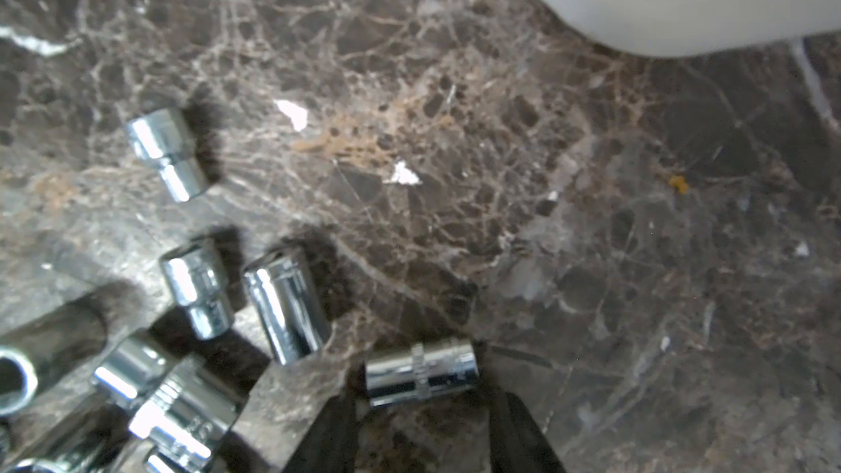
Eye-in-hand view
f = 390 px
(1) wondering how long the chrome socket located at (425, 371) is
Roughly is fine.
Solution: 0.03 m
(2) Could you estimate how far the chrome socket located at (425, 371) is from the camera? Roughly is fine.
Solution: 0.09 m
